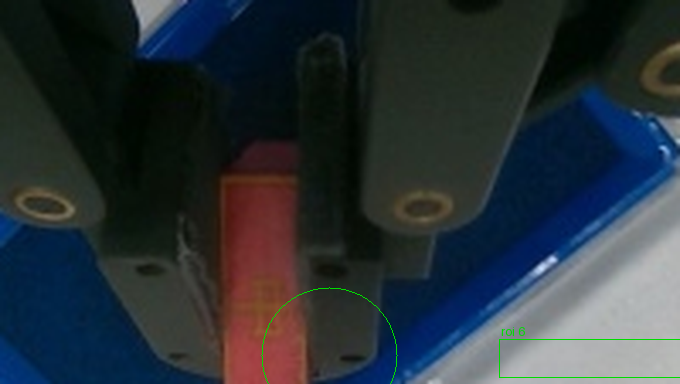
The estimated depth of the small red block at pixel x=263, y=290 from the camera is 10 centimetres.
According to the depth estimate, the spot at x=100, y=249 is 8 centimetres from the camera.
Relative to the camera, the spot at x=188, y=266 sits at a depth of 9 centimetres.
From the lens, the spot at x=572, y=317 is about 16 centimetres away.
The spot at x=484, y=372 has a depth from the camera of 16 centimetres.
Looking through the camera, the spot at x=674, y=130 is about 15 centimetres away.
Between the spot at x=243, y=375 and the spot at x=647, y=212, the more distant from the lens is the spot at x=647, y=212.
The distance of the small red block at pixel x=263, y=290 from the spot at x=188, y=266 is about 2 centimetres.
